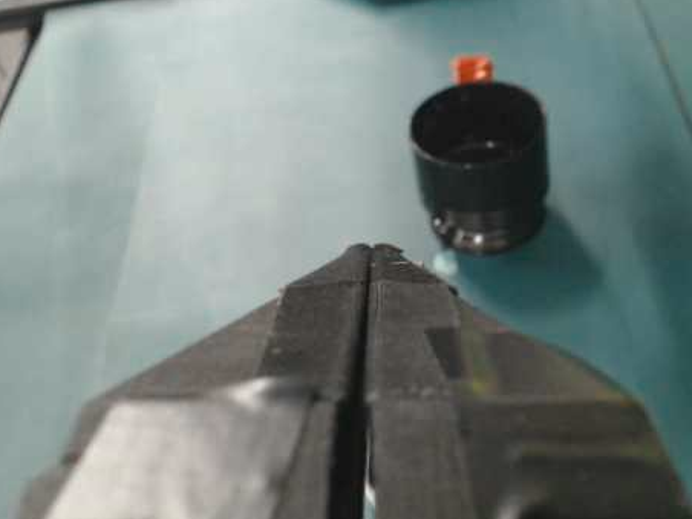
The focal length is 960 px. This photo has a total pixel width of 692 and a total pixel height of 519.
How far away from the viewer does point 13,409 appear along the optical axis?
48.7 centimetres

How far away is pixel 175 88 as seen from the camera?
67.9cm

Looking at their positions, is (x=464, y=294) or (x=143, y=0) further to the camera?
(x=143, y=0)

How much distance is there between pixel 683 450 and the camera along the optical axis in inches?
15.48

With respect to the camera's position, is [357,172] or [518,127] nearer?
[518,127]

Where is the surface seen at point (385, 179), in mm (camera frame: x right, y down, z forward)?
(23, -46, 561)

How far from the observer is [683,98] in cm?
56.3

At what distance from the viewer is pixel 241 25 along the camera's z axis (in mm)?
726

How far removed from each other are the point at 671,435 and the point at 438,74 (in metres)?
0.31

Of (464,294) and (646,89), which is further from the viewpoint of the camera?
(646,89)

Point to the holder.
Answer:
(479, 164)

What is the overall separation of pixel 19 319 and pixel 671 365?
345 millimetres

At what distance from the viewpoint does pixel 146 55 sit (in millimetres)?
720

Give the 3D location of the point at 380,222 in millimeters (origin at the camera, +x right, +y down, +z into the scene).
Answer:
(19, -20, 535)

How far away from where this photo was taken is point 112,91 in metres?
0.69

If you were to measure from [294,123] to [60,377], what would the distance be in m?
0.22

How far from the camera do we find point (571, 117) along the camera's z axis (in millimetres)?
572

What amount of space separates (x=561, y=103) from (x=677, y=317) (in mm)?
187
